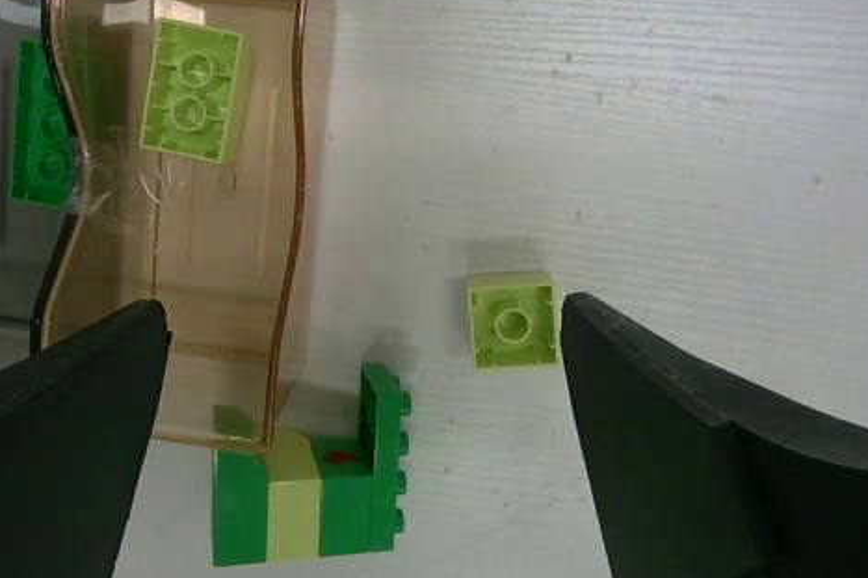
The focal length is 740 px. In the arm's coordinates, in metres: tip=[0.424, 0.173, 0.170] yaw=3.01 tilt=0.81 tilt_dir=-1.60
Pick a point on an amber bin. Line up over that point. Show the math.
Amber bin: pixel (205, 238)
Going straight down, the gripper lands at: (414, 240)
Gap right in the picture ~ -0.085 m
Gap up in the picture ~ 0.001 m
Picture right, in the arm's axes = (cos(yaw), sin(yaw)) = (cos(3.01), sin(3.01)) = (-0.991, 0.131)
Picture up, in the arm's axes = (-sin(yaw), cos(yaw)) = (-0.131, -0.991)
Move = gap right * picture right + gap up * picture up = -0.085 * (-0.991, 0.131) + 0.001 * (-0.131, -0.991) = (0.084, -0.012) m
Target = tip + move = (0.424, 0.173) + (0.084, -0.012) = (0.508, 0.161) m
Distance to move = sqrt(0.084**2 + (-0.012)**2) = 0.085 m
Lined up before the move (within 0.02 m)? 0.085 >= 0.02, so no
